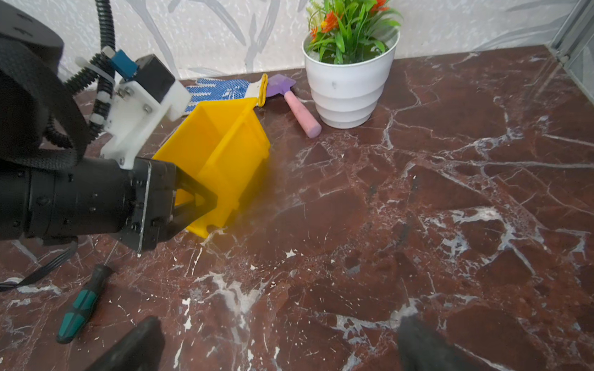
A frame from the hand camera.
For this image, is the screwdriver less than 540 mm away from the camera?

yes

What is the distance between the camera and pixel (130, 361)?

71 mm

